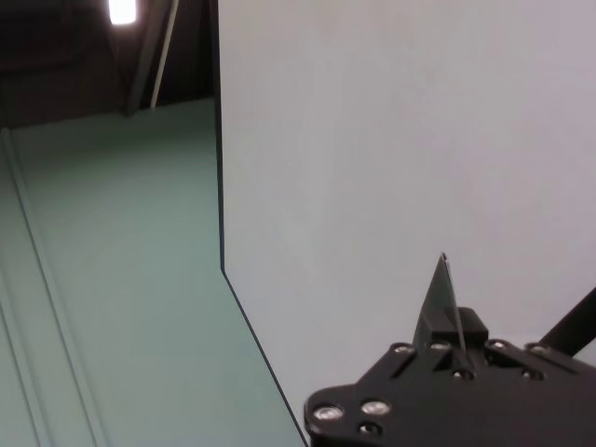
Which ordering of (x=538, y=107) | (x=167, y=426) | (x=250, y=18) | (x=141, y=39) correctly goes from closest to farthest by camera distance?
(x=538, y=107)
(x=250, y=18)
(x=167, y=426)
(x=141, y=39)

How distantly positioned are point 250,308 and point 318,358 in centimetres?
25.0

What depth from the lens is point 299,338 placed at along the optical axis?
621 mm

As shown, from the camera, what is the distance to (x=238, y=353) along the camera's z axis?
1.37 metres

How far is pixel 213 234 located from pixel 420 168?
1346mm

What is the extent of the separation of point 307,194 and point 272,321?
27.4 cm

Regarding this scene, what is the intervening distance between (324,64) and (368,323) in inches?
7.73

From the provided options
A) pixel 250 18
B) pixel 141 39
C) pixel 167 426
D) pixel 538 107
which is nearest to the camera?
pixel 538 107

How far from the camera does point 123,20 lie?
1689mm

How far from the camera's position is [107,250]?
4.985ft

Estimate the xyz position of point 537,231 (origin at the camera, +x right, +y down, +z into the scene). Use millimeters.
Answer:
(100, 0, 245)

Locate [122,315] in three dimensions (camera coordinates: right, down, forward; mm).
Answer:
(-453, 207, 1393)

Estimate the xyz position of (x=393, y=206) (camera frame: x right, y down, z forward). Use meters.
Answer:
(0.054, -0.016, 0.353)

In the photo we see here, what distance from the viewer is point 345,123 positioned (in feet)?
1.25

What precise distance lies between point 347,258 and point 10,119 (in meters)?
1.75

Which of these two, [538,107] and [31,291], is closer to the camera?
[538,107]

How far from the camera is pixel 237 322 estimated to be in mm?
1434

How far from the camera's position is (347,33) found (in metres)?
0.35

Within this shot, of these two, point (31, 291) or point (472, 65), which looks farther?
point (31, 291)

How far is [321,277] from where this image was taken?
0.51 metres

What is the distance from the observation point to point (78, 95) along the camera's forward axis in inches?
76.49

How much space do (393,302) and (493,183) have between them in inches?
5.75

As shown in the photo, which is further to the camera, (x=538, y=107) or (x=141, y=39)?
(x=141, y=39)
